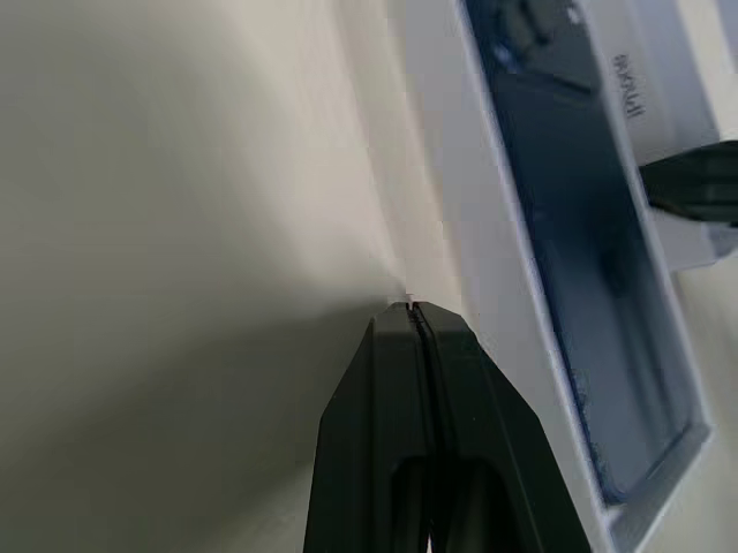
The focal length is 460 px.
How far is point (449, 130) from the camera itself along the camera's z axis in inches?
4.44

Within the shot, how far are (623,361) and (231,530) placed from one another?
4.30 inches

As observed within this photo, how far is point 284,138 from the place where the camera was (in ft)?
0.31

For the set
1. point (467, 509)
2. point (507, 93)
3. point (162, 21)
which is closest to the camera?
point (467, 509)

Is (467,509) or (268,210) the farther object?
(268,210)

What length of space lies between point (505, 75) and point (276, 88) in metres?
0.06

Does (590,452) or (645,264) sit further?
(645,264)

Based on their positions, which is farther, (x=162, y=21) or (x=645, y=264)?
(x=645, y=264)

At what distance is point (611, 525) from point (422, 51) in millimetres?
125

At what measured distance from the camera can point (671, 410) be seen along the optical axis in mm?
144

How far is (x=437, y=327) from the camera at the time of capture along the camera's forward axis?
0.252 ft

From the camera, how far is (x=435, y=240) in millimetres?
117

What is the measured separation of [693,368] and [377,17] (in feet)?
0.52

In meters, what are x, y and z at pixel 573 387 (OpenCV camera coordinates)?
(0.048, 0.026, 0.108)

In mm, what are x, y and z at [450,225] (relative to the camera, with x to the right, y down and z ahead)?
(20, -14, 114)

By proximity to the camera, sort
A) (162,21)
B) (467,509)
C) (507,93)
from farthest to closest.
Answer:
1. (507,93)
2. (162,21)
3. (467,509)

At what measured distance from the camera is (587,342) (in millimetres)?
116

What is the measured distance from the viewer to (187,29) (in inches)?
3.36

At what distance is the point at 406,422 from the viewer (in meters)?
0.06

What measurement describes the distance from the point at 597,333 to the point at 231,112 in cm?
10.4

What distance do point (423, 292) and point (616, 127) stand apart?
0.12 metres

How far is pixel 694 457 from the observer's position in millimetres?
143

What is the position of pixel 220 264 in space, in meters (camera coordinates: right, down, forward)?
(-0.027, -0.003, 0.081)
